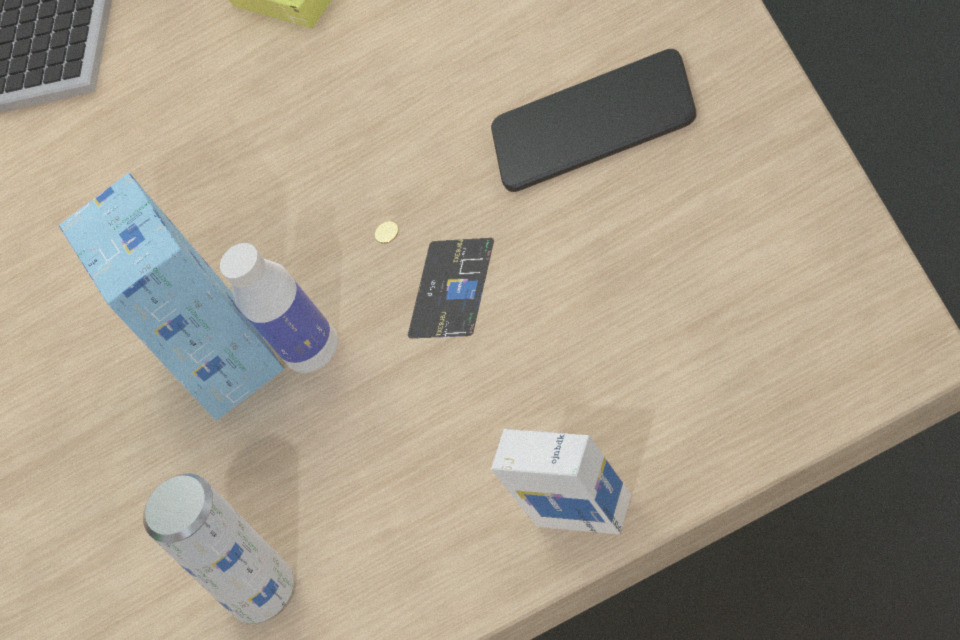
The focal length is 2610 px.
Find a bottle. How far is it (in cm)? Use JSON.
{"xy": [279, 309], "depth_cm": 189.3}
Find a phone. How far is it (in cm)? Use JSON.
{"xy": [593, 120], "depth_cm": 196.7}
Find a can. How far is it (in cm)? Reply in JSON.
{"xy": [218, 548], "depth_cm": 176.8}
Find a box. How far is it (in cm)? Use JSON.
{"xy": [170, 296], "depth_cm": 186.1}
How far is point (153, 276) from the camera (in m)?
1.841
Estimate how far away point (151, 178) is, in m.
2.131
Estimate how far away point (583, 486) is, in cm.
171.7
